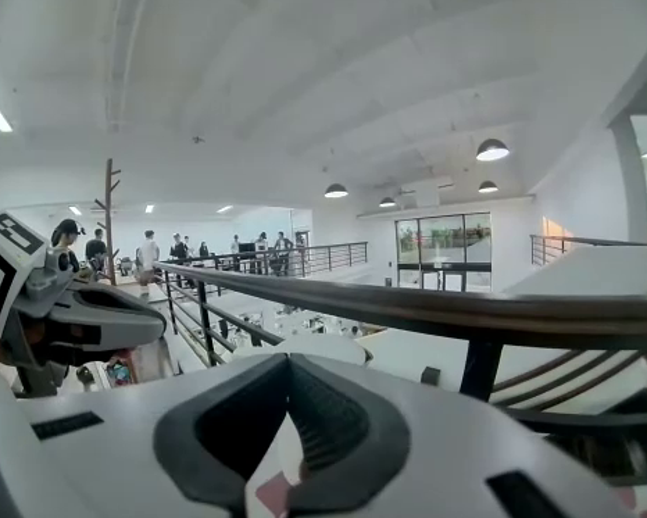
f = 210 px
[request] Tell me the distance from the viewpoint to the spot at (329,147). (Unit: meters)
[reply] 4.57
[request] How far away from the viewer does the spot at (393,346) sit (meters)?
[reply] 2.03
[request] Tell which is farther away: the spot at (227,161) or the spot at (457,157).
[reply] spot at (457,157)
[request] Compare the spot at (181,75) with the spot at (438,168): which one is closer to the camera?
[reply] spot at (181,75)
[request] What's the straight distance from the spot at (329,147) over to the spot at (438,168) (meters)?
[reply] 3.21
[request] What's the distance from my viewpoint to the spot at (145,125) (meters)?
[reply] 2.53
